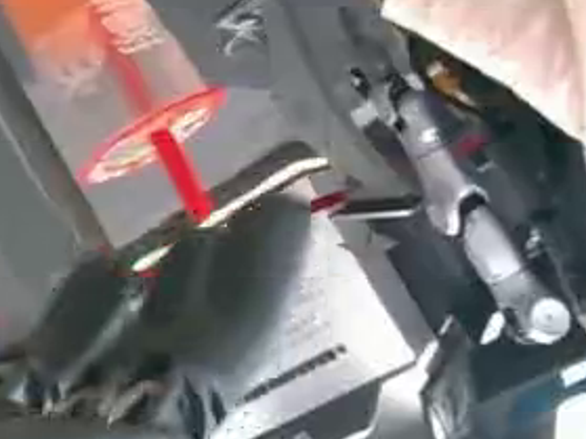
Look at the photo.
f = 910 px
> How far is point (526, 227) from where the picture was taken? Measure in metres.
Around 2.026 metres
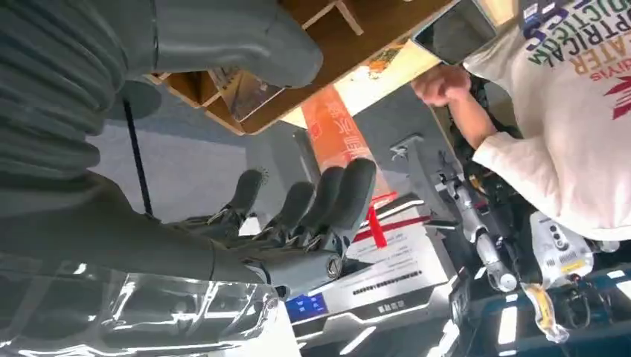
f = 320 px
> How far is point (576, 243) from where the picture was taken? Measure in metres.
Around 1.570 metres
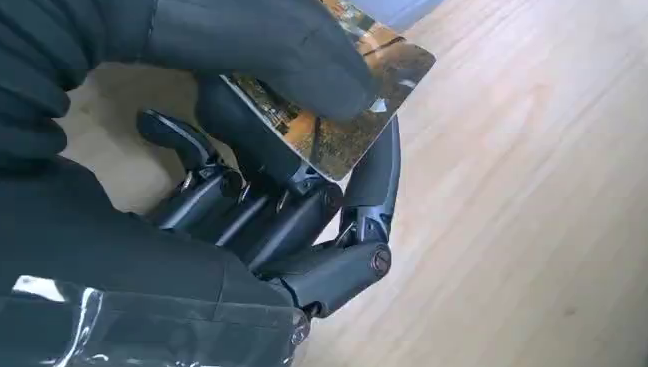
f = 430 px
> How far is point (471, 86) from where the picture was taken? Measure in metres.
Around 0.213 metres
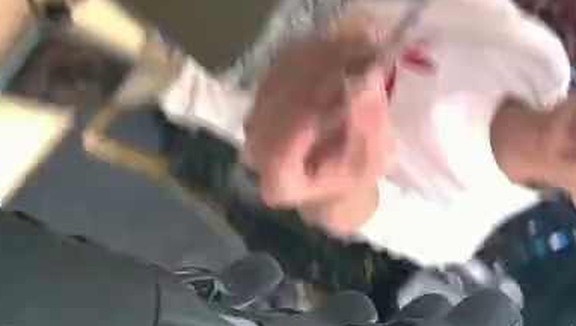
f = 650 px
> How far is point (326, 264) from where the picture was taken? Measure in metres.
Around 2.095 metres
